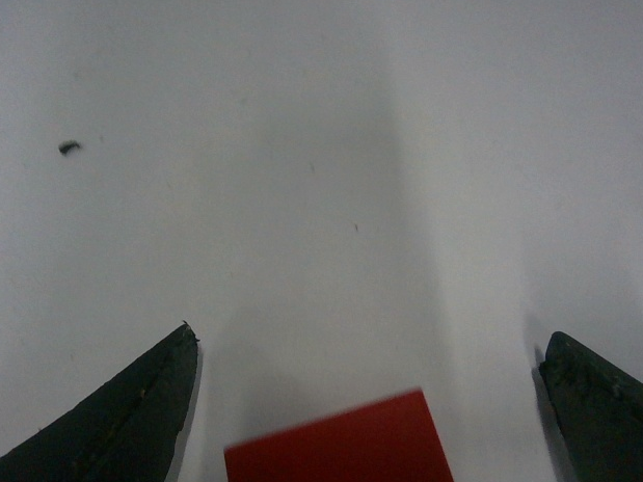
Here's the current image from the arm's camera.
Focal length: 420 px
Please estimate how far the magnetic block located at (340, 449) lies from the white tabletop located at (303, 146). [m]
About 0.093 m.

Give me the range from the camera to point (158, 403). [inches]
Looks like 3.2 in.

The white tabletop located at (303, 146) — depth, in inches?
Looks like 5.4 in.

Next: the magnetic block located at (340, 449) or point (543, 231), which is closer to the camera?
The magnetic block located at (340, 449).

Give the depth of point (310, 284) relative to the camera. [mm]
Close to 116 mm.

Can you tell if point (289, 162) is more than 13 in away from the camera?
no

